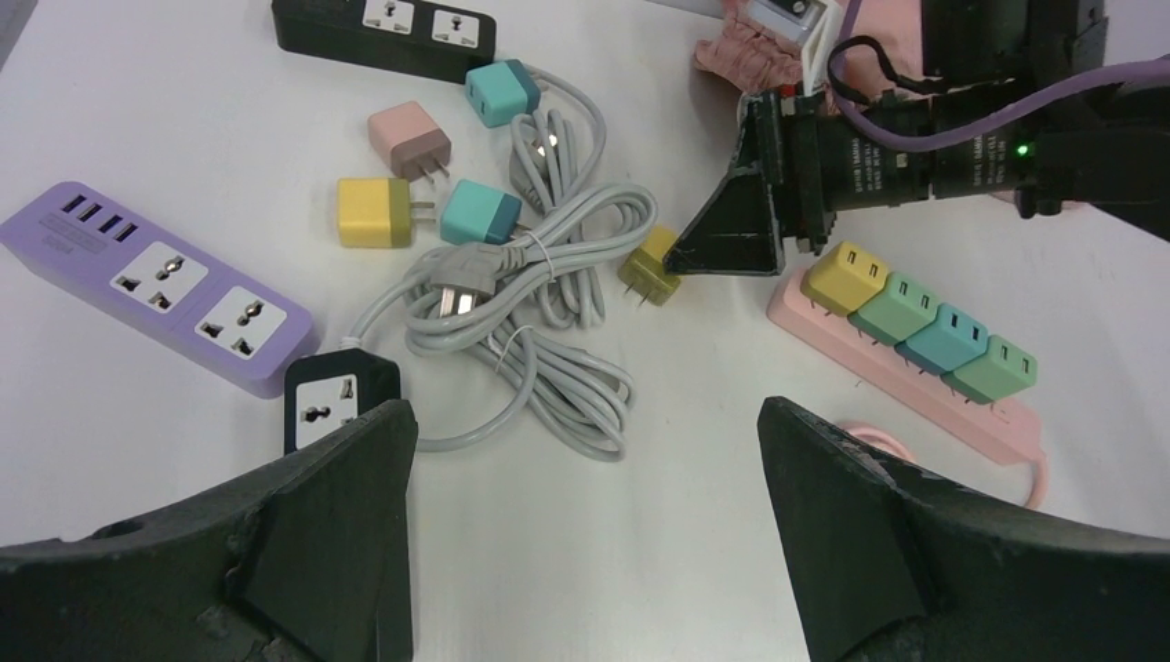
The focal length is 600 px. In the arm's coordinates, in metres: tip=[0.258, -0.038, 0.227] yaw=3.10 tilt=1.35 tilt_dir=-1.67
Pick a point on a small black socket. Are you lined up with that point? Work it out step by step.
Small black socket: at (331, 393)
Spot straight below the gripper: (491, 532)
Offset right in the picture ≈ -0.089 m
Offset up in the picture ≈ 0.056 m
Picture right, in the arm's axes = (cos(yaw), sin(yaw)) = (cos(3.10), sin(3.10)) = (-0.999, 0.042)
Picture up, in the arm's axes = (-sin(yaw), cos(yaw)) = (-0.042, -0.999)
Move = offset right × picture right + offset up × picture up = -0.089 × (-0.999, 0.042) + 0.056 × (-0.042, -0.999) = (0.087, -0.060) m
Goal = tip + move = (0.258, -0.038) + (0.087, -0.060) = (0.345, -0.098) m
Distance to move = √(0.087² + (-0.060)²) = 0.106 m
Lined up (within 0.02 m)? 0.106 ≥ 0.02, so no
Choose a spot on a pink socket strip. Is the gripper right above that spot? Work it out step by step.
Pink socket strip: at (872, 362)
Spot straight below the gripper: (491, 532)
Offset right in the picture ≈ 0.271 m
Offset up in the picture ≈ 0.126 m
Picture right, in the arm's axes = (cos(yaw), sin(yaw)) = (cos(3.10), sin(3.10)) = (-0.999, 0.042)
Picture up, in the arm's axes = (-sin(yaw), cos(yaw)) = (-0.042, -0.999)
Move = offset right × picture right + offset up × picture up = 0.271 × (-0.999, 0.042) + 0.126 × (-0.042, -0.999) = (-0.276, -0.114) m
Goal = tip + move = (0.258, -0.038) + (-0.276, -0.114) = (-0.018, -0.152) m
Distance to move = √((-0.276)² + (-0.114)²) = 0.299 m
Lined up (within 0.02 m)? 0.299 ≥ 0.02, so no
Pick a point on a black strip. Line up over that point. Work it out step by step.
Black strip: at (387, 25)
Spot straight below the gripper: (491, 532)
Offset right in the picture ≈ -0.105 m
Offset up in the picture ≈ 0.346 m
Picture right, in the arm's axes = (cos(yaw), sin(yaw)) = (cos(3.10), sin(3.10)) = (-0.999, 0.042)
Picture up, in the arm's axes = (-sin(yaw), cos(yaw)) = (-0.042, -0.999)
Move = offset right × picture right + offset up × picture up = -0.105 × (-0.999, 0.042) + 0.346 × (-0.042, -0.999) = (0.090, -0.350) m
Goal = tip + move = (0.258, -0.038) + (0.090, -0.350) = (0.348, -0.388) m
Distance to move = √(0.090² + (-0.350)²) = 0.361 m
Lined up already (within 0.02 m)? 0.361 ≥ 0.02, so no
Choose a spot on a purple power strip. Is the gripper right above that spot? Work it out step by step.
Purple power strip: at (152, 283)
Spot straight below the gripper: (491, 532)
Offset right in the picture ≈ -0.195 m
Offset up in the picture ≈ 0.119 m
Picture right, in the arm's axes = (cos(yaw), sin(yaw)) = (cos(3.10), sin(3.10)) = (-0.999, 0.042)
Picture up, in the arm's axes = (-sin(yaw), cos(yaw)) = (-0.042, -0.999)
Move = offset right × picture right + offset up × picture up = -0.195 × (-0.999, 0.042) + 0.119 × (-0.042, -0.999) = (0.190, -0.127) m
Goal = tip + move = (0.258, -0.038) + (0.190, -0.127) = (0.448, -0.165) m
Distance to move = √(0.190² + (-0.127)²) = 0.229 m
Lined up (within 0.02 m)? 0.229 ≥ 0.02, so no
